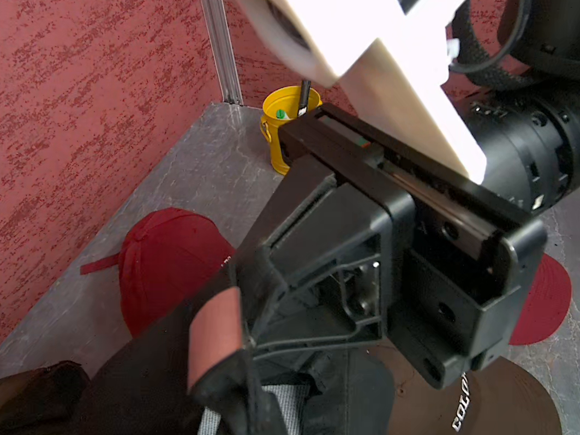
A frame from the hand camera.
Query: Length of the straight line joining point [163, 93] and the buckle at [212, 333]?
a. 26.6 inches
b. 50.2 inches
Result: a
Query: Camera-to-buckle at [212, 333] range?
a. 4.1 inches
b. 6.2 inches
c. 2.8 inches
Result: a
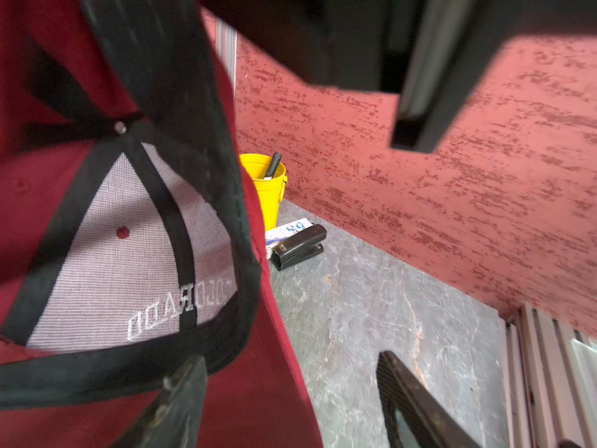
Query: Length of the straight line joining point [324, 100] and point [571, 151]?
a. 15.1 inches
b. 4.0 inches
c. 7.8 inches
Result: a
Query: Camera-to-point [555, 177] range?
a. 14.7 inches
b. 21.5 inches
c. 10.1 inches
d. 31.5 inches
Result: a
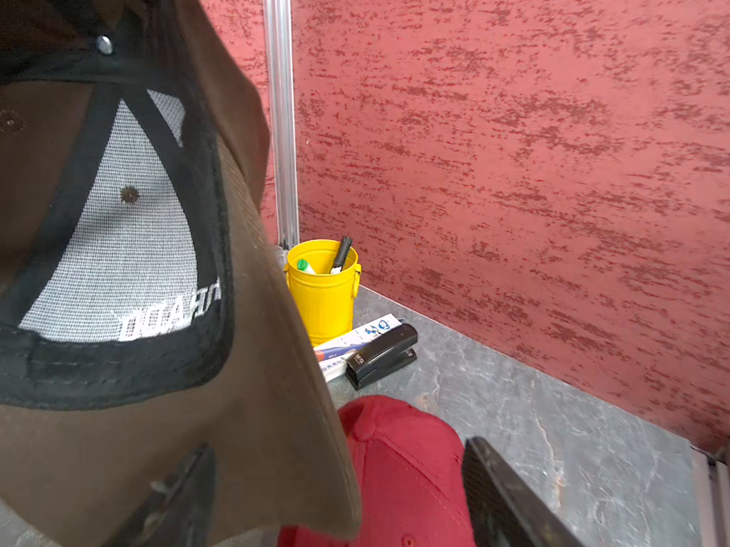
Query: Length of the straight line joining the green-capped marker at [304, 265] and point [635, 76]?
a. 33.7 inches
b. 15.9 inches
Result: b
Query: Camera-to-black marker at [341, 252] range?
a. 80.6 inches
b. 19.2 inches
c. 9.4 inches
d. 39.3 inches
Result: b
